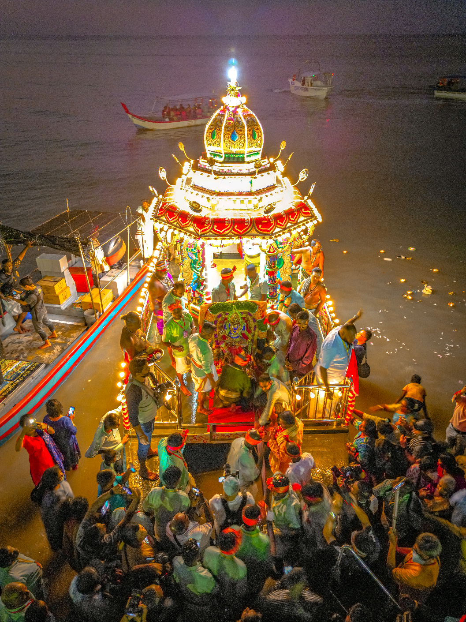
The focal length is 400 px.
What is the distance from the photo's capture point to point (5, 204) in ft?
75.3

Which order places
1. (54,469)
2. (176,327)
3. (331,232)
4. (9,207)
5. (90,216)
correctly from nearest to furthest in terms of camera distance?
(54,469), (176,327), (90,216), (331,232), (9,207)

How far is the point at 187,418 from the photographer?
21.2ft

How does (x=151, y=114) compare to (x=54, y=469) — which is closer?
(x=54, y=469)

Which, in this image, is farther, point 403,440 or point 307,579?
point 403,440

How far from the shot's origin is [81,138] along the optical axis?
130ft

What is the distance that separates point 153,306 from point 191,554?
523cm

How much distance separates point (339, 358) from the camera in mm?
5879

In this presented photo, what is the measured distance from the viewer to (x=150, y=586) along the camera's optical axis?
358 cm

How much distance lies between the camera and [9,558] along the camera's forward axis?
11.7ft

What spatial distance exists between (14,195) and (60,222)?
1722cm

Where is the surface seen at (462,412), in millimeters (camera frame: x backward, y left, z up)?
(-5574, -3204, -1414)

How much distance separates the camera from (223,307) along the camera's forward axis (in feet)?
20.1

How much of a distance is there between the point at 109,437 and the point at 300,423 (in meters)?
2.44

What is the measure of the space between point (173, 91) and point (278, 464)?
72.4 m

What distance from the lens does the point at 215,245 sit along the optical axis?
26.3 ft

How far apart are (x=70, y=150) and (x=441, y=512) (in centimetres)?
3857

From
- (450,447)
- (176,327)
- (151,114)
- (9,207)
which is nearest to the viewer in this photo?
(450,447)

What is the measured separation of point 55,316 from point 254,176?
565cm

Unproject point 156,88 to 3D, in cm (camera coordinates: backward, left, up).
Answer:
(-6931, 1326, 3858)

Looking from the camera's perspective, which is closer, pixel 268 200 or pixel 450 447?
pixel 450 447

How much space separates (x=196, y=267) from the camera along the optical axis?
8383 mm

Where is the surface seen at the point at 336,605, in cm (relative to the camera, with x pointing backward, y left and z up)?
(-423, -110, -312)
